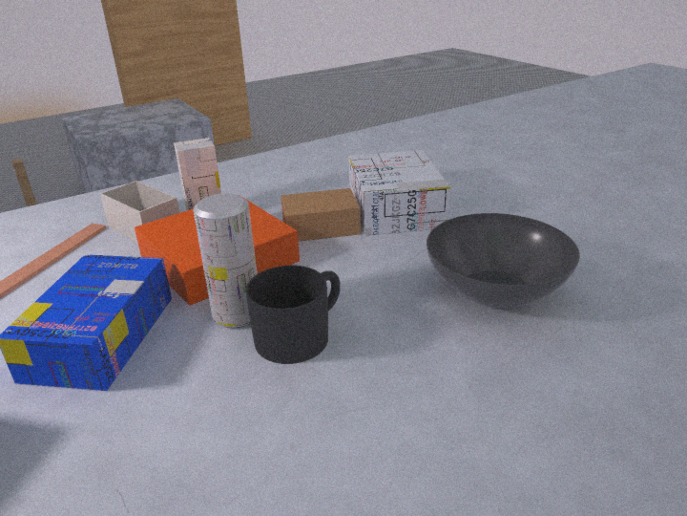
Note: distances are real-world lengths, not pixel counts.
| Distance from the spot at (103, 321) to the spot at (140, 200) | 0.353 m |
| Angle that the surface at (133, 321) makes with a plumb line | 0° |
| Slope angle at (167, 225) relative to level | 0° |
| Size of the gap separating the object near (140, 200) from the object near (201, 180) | 0.015 m |
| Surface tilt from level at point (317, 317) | 89° |
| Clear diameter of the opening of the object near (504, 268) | 0.158 m |
